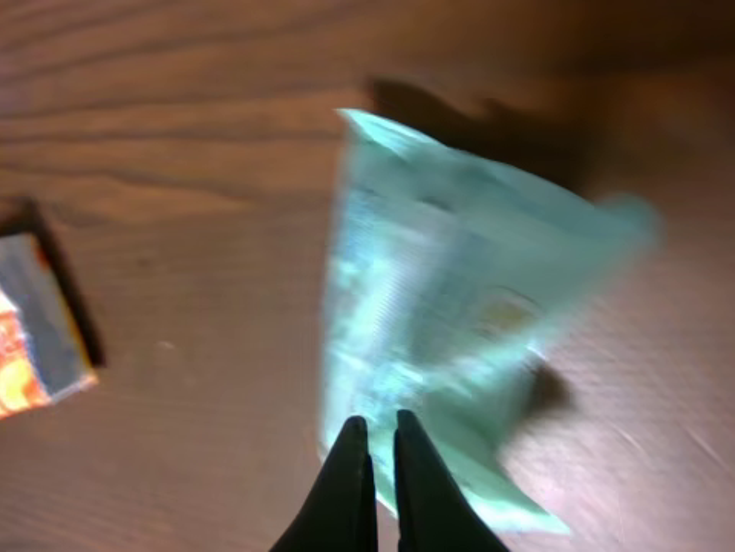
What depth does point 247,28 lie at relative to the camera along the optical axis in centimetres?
15.7

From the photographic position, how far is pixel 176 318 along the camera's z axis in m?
0.203

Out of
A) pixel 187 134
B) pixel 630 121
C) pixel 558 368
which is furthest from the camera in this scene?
pixel 187 134

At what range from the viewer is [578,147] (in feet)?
0.424

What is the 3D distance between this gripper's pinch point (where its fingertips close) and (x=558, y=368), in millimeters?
77

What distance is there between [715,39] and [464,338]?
3.75 inches

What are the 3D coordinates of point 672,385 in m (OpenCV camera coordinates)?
(0.084, 0.030, 0.136)

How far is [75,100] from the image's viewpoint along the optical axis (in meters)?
0.193

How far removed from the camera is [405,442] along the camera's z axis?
7.9cm

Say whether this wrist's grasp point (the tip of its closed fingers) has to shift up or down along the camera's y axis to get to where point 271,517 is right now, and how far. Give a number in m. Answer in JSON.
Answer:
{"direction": "down", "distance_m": 0.069}

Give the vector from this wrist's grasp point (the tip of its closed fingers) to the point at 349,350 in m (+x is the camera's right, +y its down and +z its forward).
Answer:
(-0.006, -0.009, 0.077)

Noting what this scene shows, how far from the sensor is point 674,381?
0.443ft

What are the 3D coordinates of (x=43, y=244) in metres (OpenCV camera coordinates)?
(-0.147, -0.014, 0.224)

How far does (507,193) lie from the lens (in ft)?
0.440

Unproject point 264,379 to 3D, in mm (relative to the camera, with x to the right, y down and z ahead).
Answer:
(-40, 40, 194)

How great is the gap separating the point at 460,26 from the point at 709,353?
10.9cm

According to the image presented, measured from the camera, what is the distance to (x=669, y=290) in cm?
13.0

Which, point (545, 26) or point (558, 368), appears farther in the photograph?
point (558, 368)

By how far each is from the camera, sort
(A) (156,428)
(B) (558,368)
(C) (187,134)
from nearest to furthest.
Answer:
(B) (558,368) → (C) (187,134) → (A) (156,428)

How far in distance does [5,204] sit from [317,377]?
17.0 centimetres

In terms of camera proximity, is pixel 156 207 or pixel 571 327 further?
pixel 156 207

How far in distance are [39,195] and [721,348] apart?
25.9 cm

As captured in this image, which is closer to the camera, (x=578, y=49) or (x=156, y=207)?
(x=578, y=49)

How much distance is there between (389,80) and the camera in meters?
0.144

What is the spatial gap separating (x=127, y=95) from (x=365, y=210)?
103 mm

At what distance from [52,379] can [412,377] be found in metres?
0.156

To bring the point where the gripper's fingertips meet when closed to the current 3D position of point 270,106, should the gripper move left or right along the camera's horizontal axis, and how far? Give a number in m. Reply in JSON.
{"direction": "left", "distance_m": 0.032}
